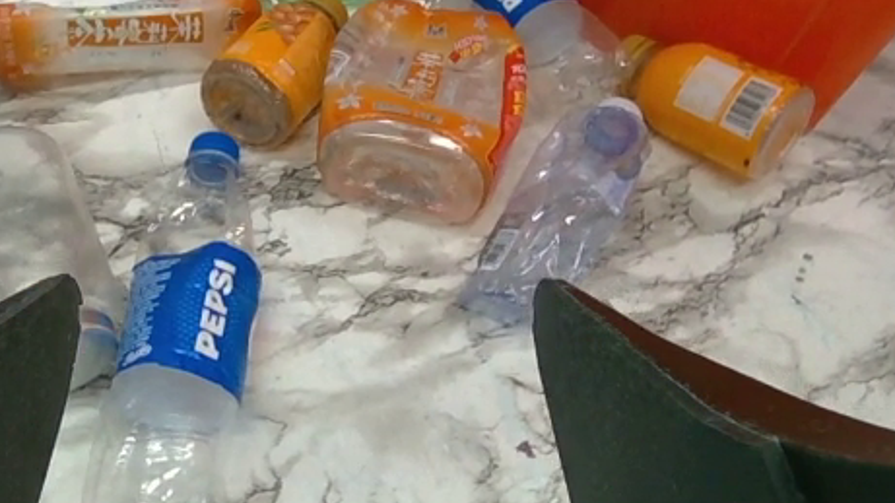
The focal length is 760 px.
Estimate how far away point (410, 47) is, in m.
0.492
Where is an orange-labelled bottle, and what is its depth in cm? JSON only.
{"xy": [725, 107], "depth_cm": 45.1}
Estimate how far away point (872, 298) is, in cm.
43.9
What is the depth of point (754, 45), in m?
0.478
